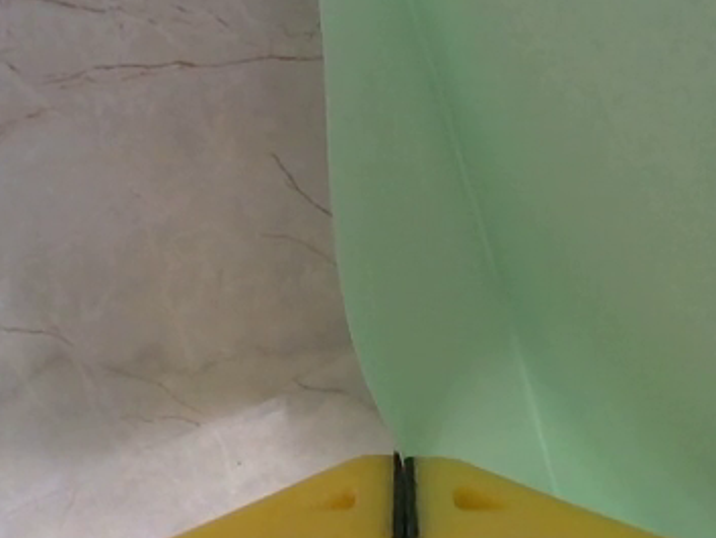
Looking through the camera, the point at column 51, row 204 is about 9.0cm away.
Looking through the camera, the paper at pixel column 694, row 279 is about 11.9cm away.
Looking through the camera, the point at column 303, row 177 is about 9.7cm away.
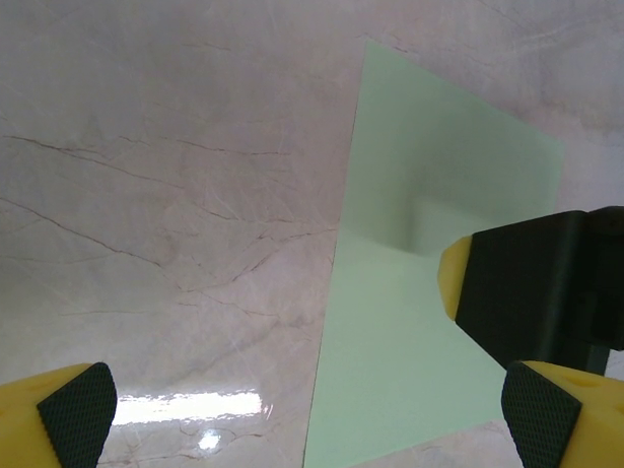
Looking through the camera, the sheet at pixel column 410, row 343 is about 21.2cm away.
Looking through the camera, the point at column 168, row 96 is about 12.8cm away.
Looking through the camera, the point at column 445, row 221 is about 21.8cm away.
